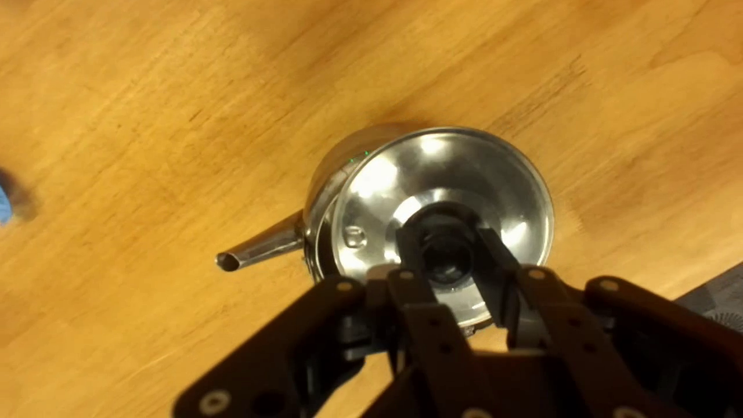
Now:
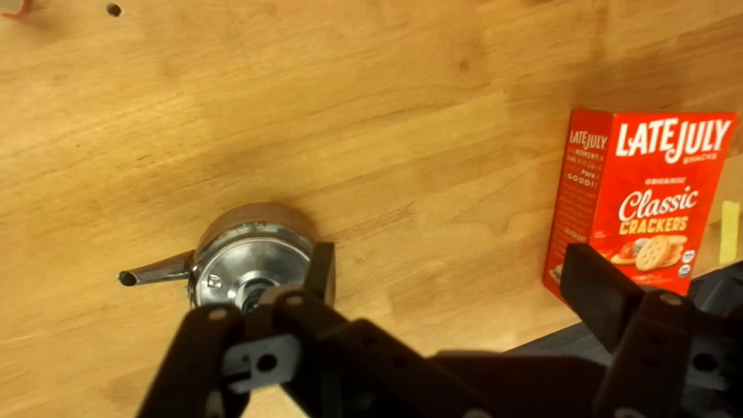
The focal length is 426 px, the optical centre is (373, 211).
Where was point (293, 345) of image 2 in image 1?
on the gripper
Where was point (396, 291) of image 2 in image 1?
[581, 198]
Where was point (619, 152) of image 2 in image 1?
out of view
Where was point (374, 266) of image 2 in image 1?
[540, 171]
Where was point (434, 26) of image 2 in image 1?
out of view
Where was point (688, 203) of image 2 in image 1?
out of view
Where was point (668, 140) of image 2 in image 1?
out of view
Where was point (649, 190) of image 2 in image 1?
out of view
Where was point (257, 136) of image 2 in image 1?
[322, 33]
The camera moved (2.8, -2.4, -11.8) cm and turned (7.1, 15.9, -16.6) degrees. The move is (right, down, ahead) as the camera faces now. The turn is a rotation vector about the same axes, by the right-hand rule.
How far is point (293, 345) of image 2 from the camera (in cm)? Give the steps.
In image 1: it moves with the camera, so can't triangulate
Estimated depth ~ 11.2 cm
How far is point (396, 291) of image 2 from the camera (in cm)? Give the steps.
In image 1: (581, 198)
Lens distortion: small
Without the rotation = (581, 198) rotated by (-7.1, -15.9, 16.6) degrees = (440, 289)
Disparity in x = 440 - 396 = 44 px
Pixels from centre = 440 - 373 = 67 px
Depth = (focal length * move right - pixels from centre * move ahead) / disparity = (426 * 2.8 - 67 * (-11.8)) / 44 = (1192.8 - (-790.6)) / 44 = 1983.4 / 44 = 45.1 cm
